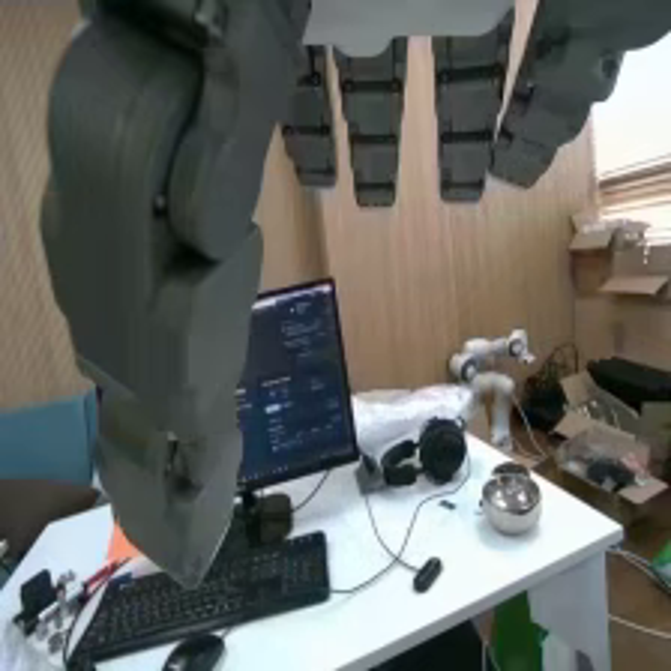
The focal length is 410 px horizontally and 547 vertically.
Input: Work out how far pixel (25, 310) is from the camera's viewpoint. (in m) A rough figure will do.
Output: 2.2
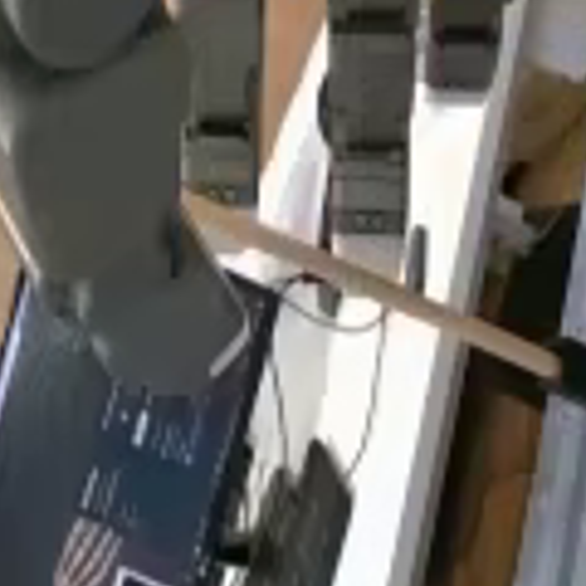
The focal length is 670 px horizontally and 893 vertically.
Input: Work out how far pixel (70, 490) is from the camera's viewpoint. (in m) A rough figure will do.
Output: 0.9
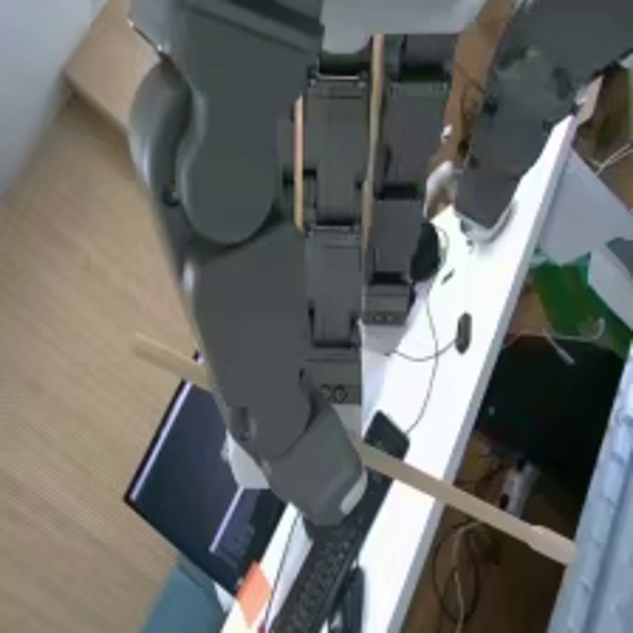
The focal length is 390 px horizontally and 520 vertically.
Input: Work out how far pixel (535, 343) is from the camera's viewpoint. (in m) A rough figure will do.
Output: 0.9
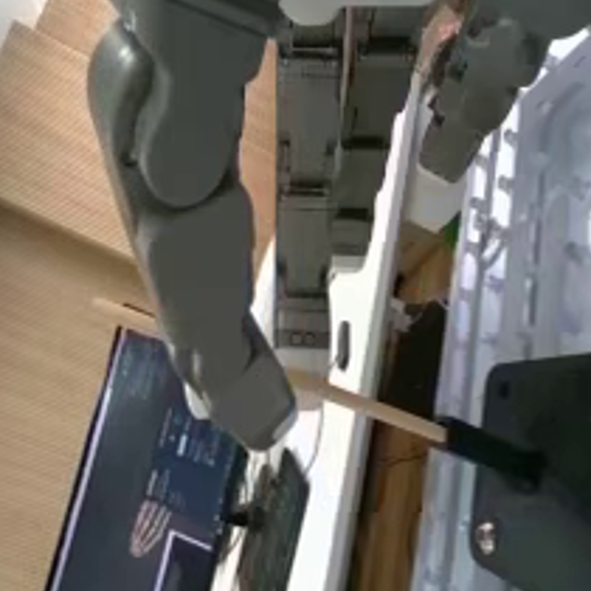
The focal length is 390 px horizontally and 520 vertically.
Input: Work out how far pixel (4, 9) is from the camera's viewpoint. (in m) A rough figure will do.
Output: 2.2
